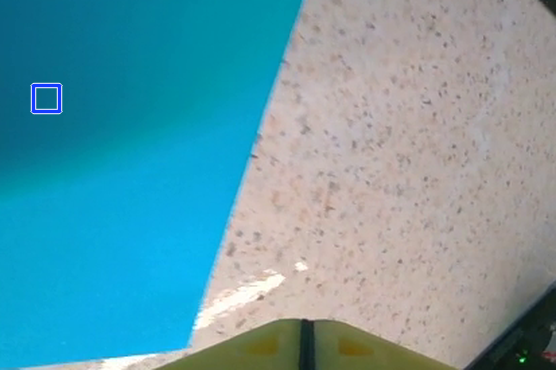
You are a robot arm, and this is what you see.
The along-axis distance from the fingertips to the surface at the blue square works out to 29 millimeters.
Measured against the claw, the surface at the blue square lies left.
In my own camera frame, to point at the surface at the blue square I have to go up.
